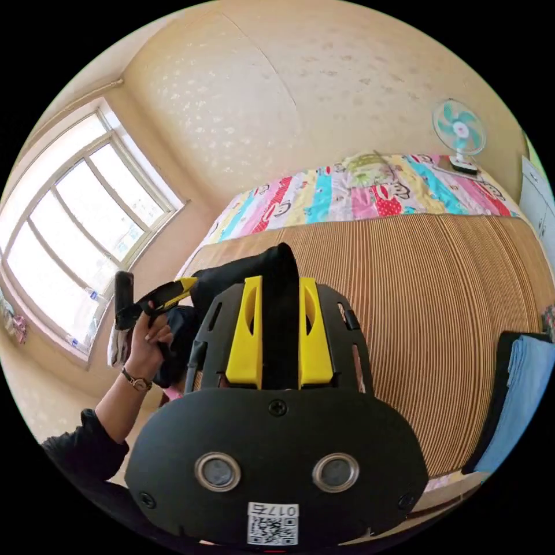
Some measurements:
the point at 301,258 range from camera	26 inches
closer to viewer the point at 172,273 vs the point at 354,276	The point at 354,276
measured depth of the point at 367,309	16 inches
Distance (the point at 367,309, the point at 381,274)	5 inches
the point at 182,349 distance from lens	23 inches
the point at 381,274 depth (from camera)	18 inches
distance from the point at 301,258 to the point at 339,283	8 inches
depth to the point at 339,283	20 inches
